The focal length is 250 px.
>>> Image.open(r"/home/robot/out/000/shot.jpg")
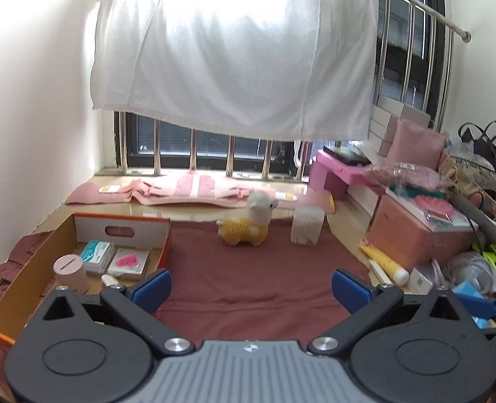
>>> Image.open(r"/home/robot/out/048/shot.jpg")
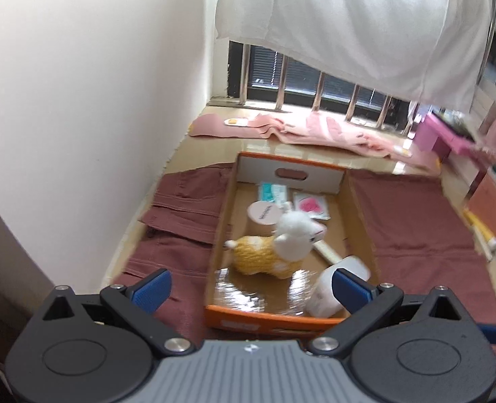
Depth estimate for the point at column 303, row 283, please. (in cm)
Approximately 36.8 centimetres
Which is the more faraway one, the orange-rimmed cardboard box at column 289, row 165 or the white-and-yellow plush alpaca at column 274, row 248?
The orange-rimmed cardboard box
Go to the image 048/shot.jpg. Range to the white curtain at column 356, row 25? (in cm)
Approximately 57.7 centimetres
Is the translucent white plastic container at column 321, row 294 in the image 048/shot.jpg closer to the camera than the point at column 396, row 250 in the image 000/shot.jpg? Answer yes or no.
Yes
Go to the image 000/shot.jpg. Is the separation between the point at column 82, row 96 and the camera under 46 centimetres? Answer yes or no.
No
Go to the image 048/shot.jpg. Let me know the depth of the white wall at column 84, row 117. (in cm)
Approximately 25.6 centimetres
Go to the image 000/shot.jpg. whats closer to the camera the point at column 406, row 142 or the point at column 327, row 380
The point at column 327, row 380
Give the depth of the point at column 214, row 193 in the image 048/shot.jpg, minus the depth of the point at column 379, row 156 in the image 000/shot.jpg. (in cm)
-24.8 centimetres
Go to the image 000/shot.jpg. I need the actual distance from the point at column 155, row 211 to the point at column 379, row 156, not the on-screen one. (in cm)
Approximately 71.0 centimetres
